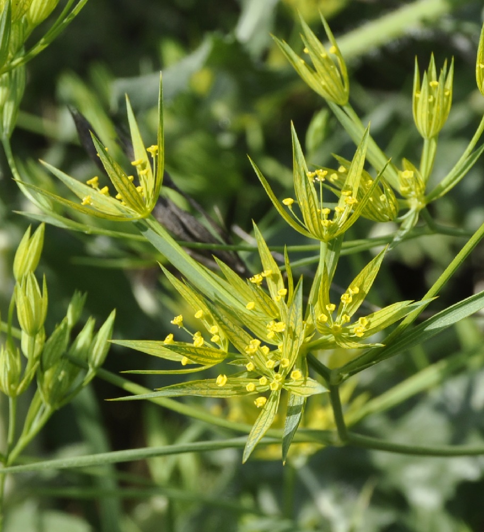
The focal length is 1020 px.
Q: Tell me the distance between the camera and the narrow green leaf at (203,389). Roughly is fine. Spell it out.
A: Eleven centimetres
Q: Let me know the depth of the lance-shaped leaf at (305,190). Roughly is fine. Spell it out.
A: Twelve centimetres
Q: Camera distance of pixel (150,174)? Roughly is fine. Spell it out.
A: Twelve centimetres
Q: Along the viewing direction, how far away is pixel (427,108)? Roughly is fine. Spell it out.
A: Thirteen centimetres
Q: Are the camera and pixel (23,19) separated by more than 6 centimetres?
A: Yes
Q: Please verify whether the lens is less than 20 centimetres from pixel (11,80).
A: Yes
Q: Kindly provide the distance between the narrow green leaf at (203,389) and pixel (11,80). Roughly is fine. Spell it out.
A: Five centimetres
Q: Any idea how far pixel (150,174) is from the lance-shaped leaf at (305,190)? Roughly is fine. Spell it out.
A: Two centimetres
